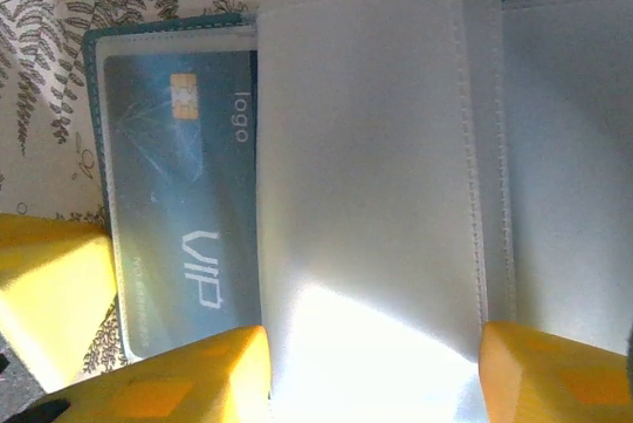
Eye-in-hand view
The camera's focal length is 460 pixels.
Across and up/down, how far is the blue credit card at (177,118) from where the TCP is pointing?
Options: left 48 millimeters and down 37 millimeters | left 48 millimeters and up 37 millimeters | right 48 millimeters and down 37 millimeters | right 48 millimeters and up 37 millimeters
left 48 millimeters and up 37 millimeters
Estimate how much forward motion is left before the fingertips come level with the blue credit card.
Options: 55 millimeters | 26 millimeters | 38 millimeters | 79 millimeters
38 millimeters
